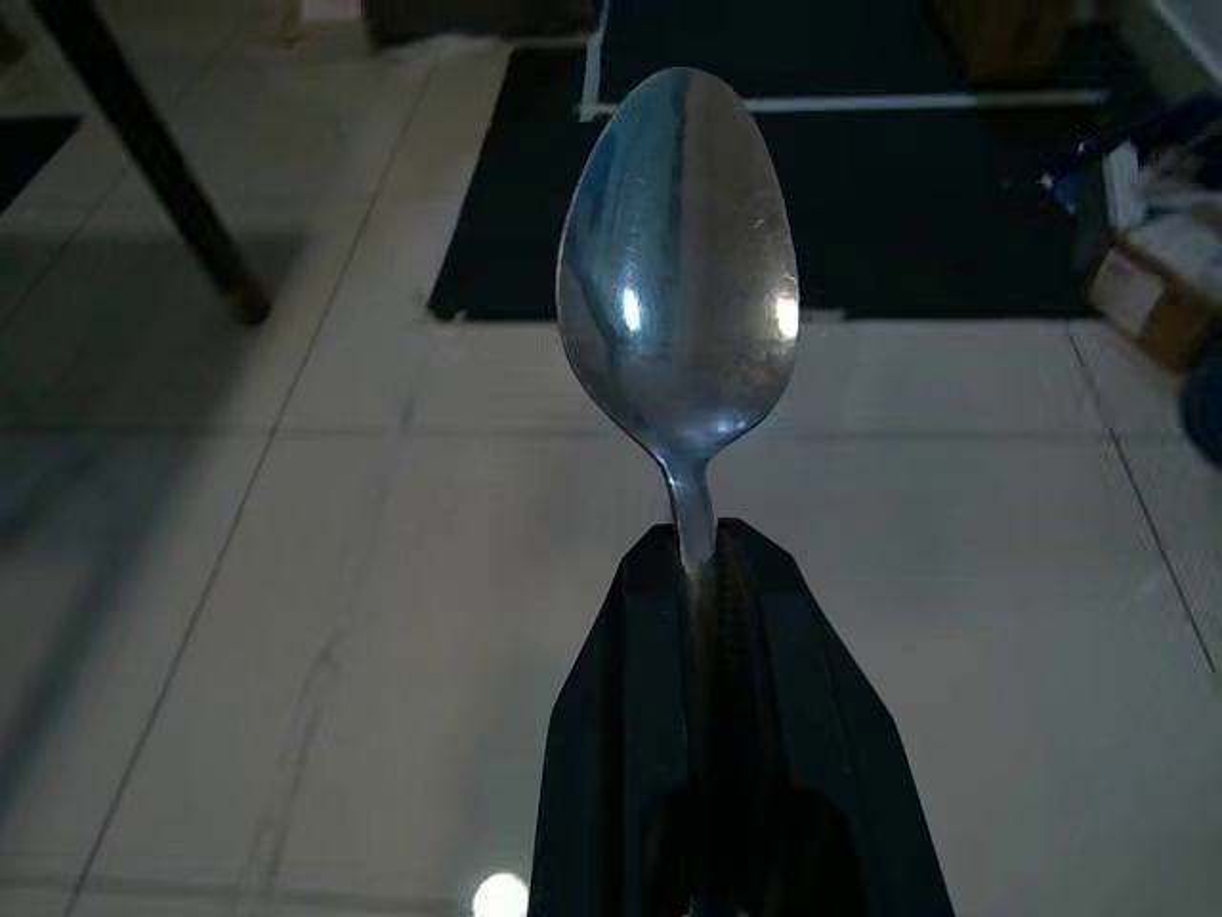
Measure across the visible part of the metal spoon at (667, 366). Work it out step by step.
True size ≈ 3.6 cm
Edge pixels: (573, 366), (791, 366)
Size in pixels = 791 - 573 = 218 px
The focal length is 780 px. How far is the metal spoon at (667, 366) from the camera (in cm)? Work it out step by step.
Depth = focal length × true size / size in pixels = 780 × 3.6 / 218 = 12.9 cm
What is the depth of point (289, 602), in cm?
90.2
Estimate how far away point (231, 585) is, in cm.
92.1
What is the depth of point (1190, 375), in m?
0.957
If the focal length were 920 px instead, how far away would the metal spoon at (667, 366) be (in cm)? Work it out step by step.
Depth = focal length × true size / size in pixels = 920 × 3.6 / 218 = 15.2 cm
